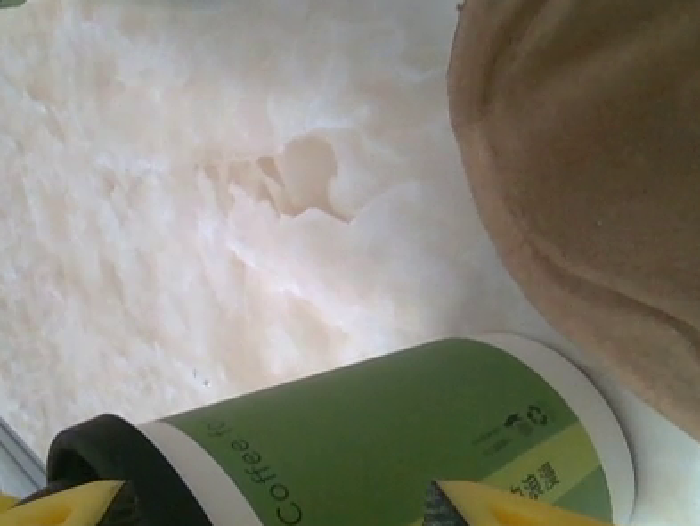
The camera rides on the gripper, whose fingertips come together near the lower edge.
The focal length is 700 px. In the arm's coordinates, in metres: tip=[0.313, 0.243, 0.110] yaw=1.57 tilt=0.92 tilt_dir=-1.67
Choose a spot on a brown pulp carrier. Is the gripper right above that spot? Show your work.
Brown pulp carrier: pixel (670, 120)
Going straight down, the gripper lands at: (646, 310)
Gap right in the image ≈ 0.000 m
Gap up in the image ≈ 0.042 m
Image right, in the arm's axes = (cos(yaw), sin(yaw)) = (cos(1.57), sin(1.57)) = (0.001, 1.000)
Image up, in the arm's axes = (-sin(yaw), cos(yaw)) = (-1.000, 0.001)
Move = gap right · image right + gap up · image up = 0.000 · (0.001, 1.000) + 0.042 · (-1.000, 0.001) = (-0.042, 0.000) m
New position = tip + move = (0.313, 0.243) + (-0.042, 0.000) = (0.271, 0.243) m
Length of the move = √((-0.042)² + 0.000²) = 0.042 m
Lined up (within 0.02 m)? 0.042 ≥ 0.02, so no
